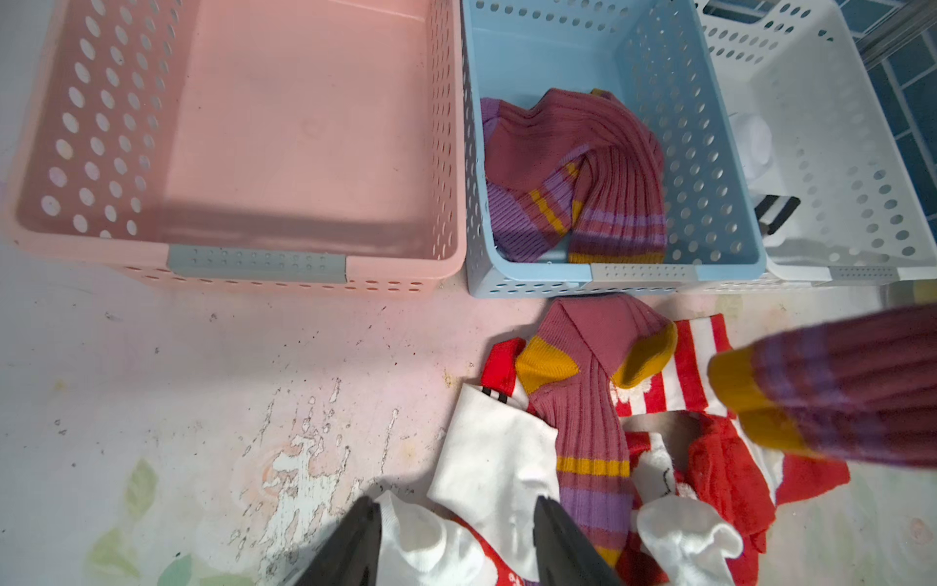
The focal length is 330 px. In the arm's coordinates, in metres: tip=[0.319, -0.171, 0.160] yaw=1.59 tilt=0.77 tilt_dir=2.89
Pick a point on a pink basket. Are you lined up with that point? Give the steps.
Pink basket: pixel (254, 263)
Where the gripper would land if lowered straight down: (407, 445)
Offset right in the image ~ -0.085 m
Offset up in the image ~ 0.088 m
Image right, in the arm's axes = (cos(yaw), sin(yaw)) = (cos(1.59), sin(1.59)) = (-0.019, 1.000)
Image up, in the arm's axes = (-sin(yaw), cos(yaw)) = (-1.000, -0.019)
Move = offset right * image right + offset up * image up = -0.085 * (-0.019, 1.000) + 0.088 * (-1.000, -0.019) = (-0.086, -0.087) m
Target = tip + move = (0.319, -0.171) + (-0.086, -0.087) = (0.233, -0.258) m
Length of the move = sqrt((-0.086)**2 + (-0.087)**2) = 0.122 m
Lined up (within 0.02 m)? 0.122 >= 0.02, so no
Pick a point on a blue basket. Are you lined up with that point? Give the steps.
Blue basket: pixel (709, 152)
Where the gripper would land if lowered straight down: (407, 445)
Offset right in the image ~ 0.230 m
Offset up in the image ~ 0.211 m
Image right, in the arm's axes = (cos(yaw), sin(yaw)) = (cos(1.59), sin(1.59)) = (-0.019, 1.000)
Image up, in the arm's axes = (-sin(yaw), cos(yaw)) = (-1.000, -0.019)
Move = offset right * image right + offset up * image up = 0.230 * (-0.019, 1.000) + 0.211 * (-1.000, -0.019) = (-0.215, 0.226) m
Target = tip + move = (0.319, -0.171) + (-0.215, 0.226) = (0.104, 0.055) m
Length of the move = sqrt((-0.215)**2 + 0.226**2) = 0.312 m
Lined up (within 0.02 m)? 0.312 >= 0.02, so no
